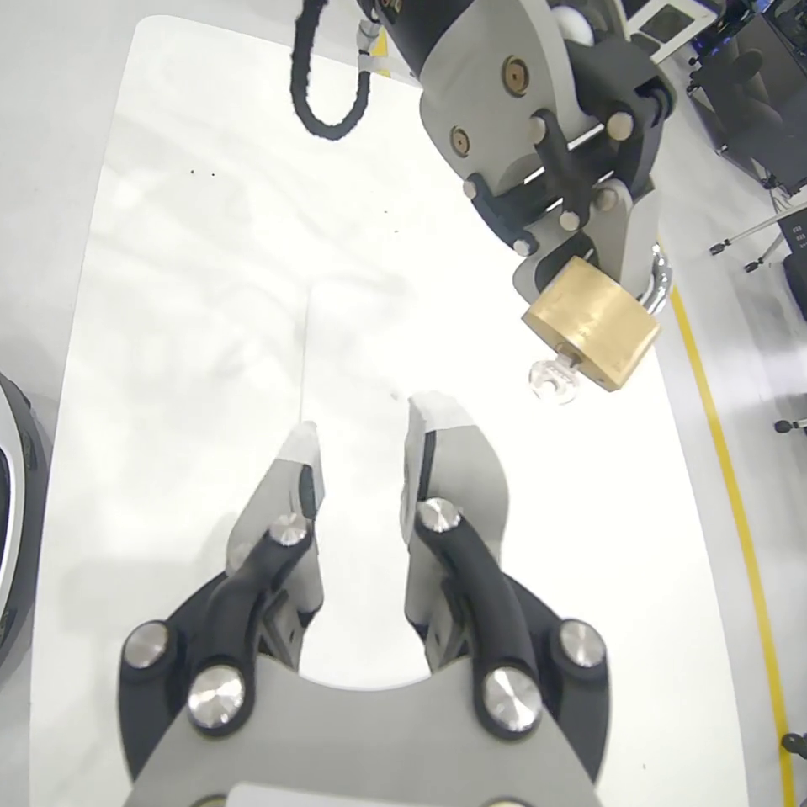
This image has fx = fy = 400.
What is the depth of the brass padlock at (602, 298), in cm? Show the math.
Actual span ≈ 4.5 cm
Edge pixels: (563, 268), (655, 339)
Span in pixels = √((655 − 563)² + (339 − 268)²) = 116 px
Distance = focal length × actual span ÷ span in pixels = 400 × 4.5 ÷ 116 = 15.5 cm
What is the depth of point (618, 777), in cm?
30.5
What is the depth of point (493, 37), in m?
0.119
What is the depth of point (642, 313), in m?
0.151
